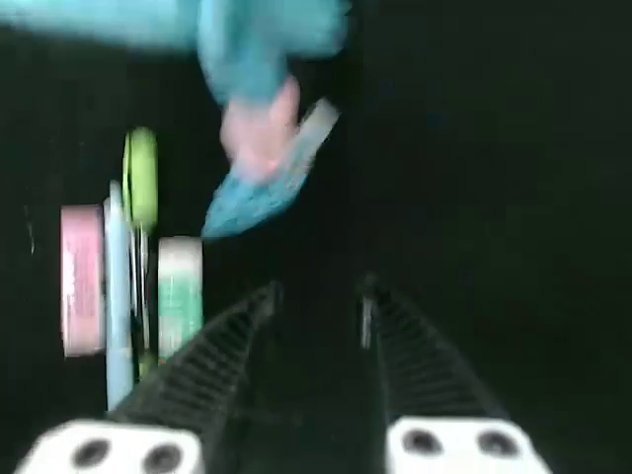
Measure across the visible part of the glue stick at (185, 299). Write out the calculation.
True size ≈ 2.0 cm
Opposite edges: (158, 299), (201, 299)
Size in the image = 201 - 158 = 43 px
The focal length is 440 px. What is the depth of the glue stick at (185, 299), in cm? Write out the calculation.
Depth = focal length * true size / size in the image = 440 * 2.0 / 43 = 20.5 cm
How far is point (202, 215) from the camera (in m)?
0.219
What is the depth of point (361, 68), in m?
0.238
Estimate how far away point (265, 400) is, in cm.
20.7
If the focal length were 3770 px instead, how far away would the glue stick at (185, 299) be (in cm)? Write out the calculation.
Depth = focal length * true size / size in the image = 3770 * 2.0 / 43 = 175.3 cm
